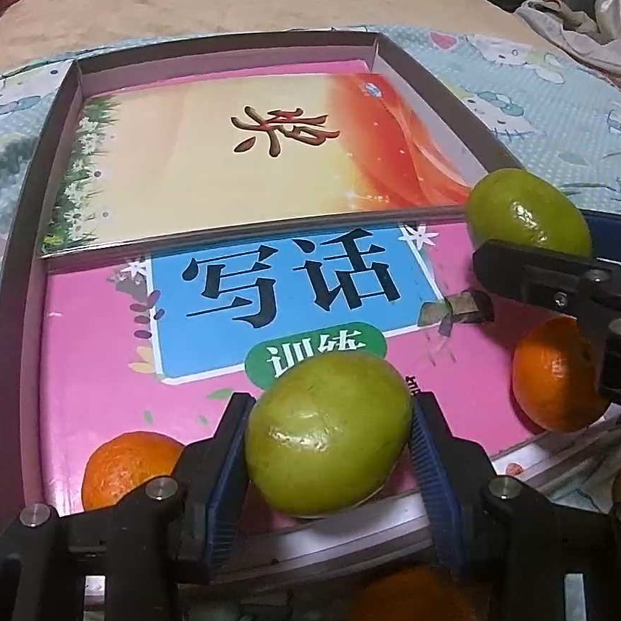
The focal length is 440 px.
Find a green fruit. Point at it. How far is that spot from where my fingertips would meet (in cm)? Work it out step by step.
Where the fingertips would meet: at (335, 405), depth ≈ 13.1 cm
Green fruit: at (328, 434), depth ≈ 9.4 cm
Ahead = object depth - fingertip depth = 9.4 - 13.1 = -3.7 cm
Right of the fingertips ≈ -0.1 cm
Down from the fingertips ≈ -0.3 cm
Total distance = sqrt(ahead^2 + right^2 + down^2) = sqrt((-3.7)^2 + (-0.1)^2 + (-0.3)^2) = 3.7 cm
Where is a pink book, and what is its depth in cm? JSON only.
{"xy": [90, 374], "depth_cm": 13.8}
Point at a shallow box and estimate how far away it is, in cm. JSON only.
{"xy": [16, 235], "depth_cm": 13.7}
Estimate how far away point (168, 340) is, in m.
0.15
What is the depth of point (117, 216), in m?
0.17
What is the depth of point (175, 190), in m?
0.18
